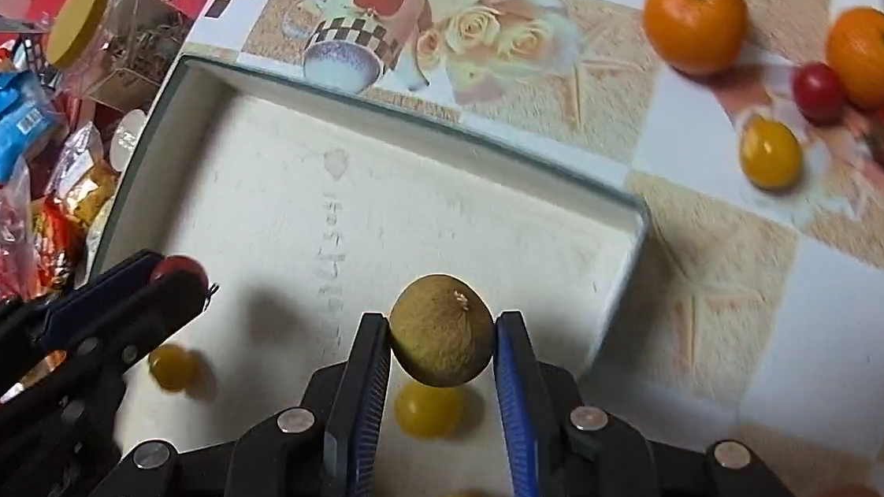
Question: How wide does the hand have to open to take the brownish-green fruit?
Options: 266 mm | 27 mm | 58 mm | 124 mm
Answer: 27 mm

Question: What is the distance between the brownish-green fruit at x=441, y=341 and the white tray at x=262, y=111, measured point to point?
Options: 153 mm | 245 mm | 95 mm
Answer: 153 mm

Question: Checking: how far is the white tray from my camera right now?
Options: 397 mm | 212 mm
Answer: 212 mm

